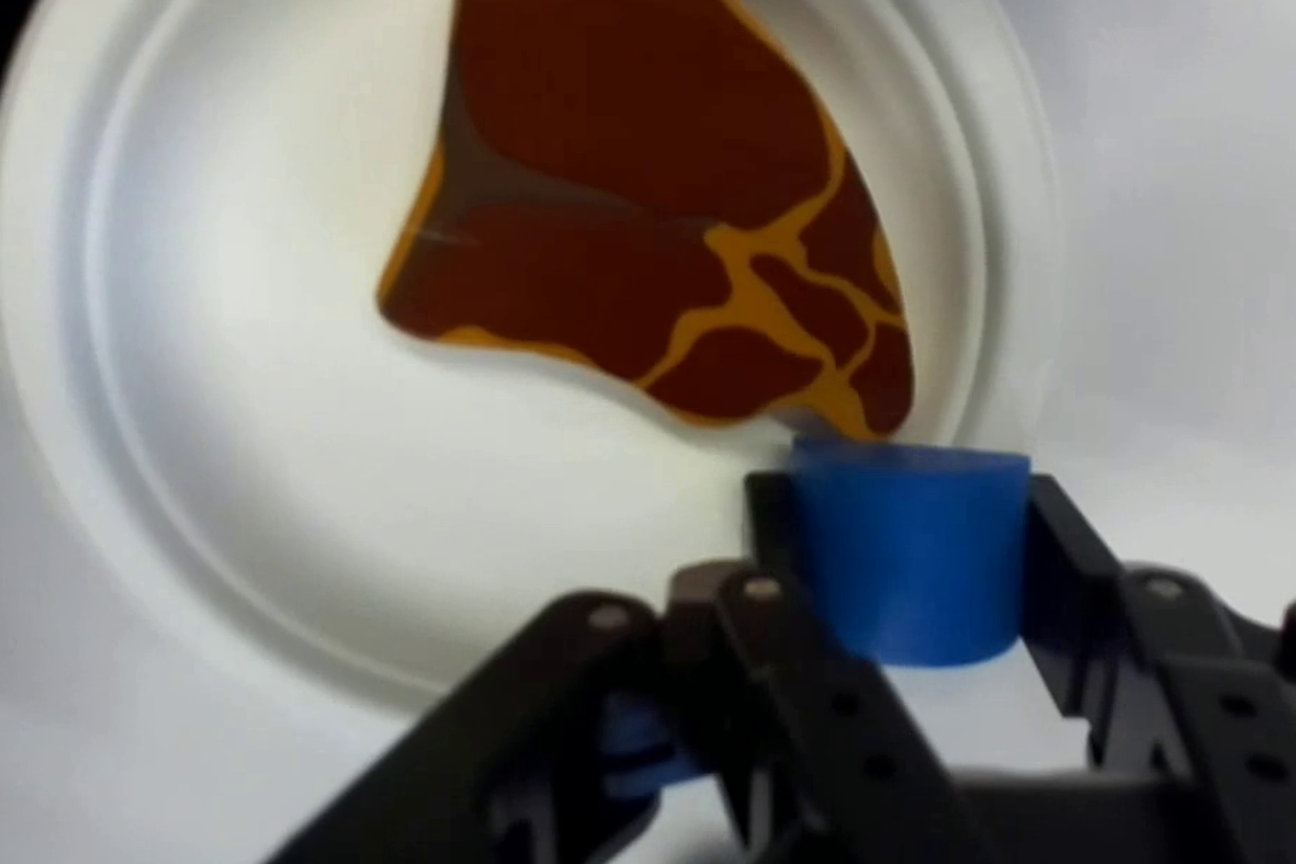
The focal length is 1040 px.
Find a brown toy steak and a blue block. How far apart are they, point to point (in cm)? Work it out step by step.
Brown toy steak: at (643, 183), depth ≈ 16.3 cm
Blue block: at (912, 557), depth ≈ 14.5 cm
Gap across the image ≈ 6.8 cm
Depth gap = 16.3 - 14.5 = 1.8 cm
Distance = √(gap across the image² + depth gap²) = √(6.8² + 1.8²) = 7.0 cm
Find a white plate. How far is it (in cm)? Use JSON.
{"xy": [261, 521], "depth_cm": 17.9}
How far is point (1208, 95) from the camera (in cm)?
15.5
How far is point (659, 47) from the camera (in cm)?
15.8
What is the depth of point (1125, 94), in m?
0.156
